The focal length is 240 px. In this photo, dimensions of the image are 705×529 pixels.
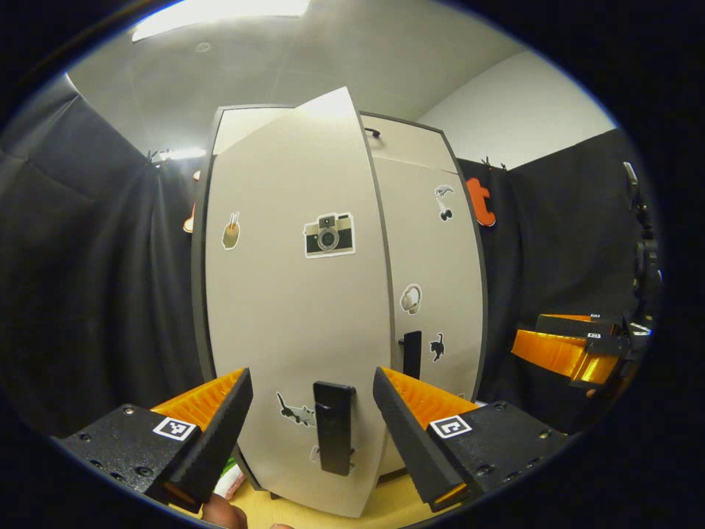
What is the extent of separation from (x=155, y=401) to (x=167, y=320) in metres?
0.342

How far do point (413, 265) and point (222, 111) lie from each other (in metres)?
0.493

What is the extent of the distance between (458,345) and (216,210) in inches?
18.38

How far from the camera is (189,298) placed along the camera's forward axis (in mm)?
646

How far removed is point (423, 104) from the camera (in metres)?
1.732

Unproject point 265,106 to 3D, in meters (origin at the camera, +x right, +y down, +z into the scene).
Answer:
(-0.154, -0.363, 0.344)

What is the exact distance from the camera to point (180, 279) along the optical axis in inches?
25.32

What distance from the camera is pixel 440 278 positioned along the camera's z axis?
0.380m

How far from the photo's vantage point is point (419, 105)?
174.5 cm

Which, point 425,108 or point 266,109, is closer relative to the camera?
point 266,109

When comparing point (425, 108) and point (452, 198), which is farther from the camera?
point (425, 108)

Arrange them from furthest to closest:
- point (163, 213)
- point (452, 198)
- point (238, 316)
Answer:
1. point (163, 213)
2. point (452, 198)
3. point (238, 316)

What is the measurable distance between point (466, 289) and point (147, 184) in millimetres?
1063

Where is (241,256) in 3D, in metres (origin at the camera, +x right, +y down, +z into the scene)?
(-0.129, -0.012, 0.252)

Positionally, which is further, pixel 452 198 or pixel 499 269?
pixel 499 269

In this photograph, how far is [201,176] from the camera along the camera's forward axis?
0.296m

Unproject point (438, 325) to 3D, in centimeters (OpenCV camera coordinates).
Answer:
(14.5, 11.1, 36.1)

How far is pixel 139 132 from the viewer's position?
0.980m

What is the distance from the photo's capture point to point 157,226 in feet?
2.068

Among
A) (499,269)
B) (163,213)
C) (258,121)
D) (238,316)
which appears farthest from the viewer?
(499,269)

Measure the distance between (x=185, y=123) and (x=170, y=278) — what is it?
5.187 feet

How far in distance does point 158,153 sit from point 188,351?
0.904 metres

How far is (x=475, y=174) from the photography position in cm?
117.0
